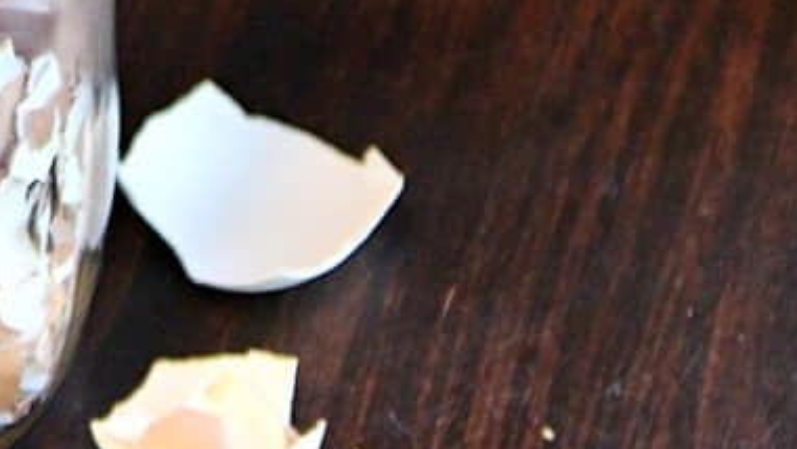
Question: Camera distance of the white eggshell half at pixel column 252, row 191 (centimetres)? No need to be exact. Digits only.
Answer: 54

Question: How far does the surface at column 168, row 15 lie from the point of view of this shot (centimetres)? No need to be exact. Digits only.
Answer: 56

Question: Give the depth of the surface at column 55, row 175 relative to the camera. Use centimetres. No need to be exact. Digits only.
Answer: 51

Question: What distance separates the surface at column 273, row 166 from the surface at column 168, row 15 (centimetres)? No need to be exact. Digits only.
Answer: 3

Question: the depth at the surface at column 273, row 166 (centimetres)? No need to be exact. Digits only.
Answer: 54

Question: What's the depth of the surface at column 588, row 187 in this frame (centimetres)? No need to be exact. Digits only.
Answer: 54

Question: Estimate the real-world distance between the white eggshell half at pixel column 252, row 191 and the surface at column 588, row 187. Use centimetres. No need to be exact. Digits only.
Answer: 4

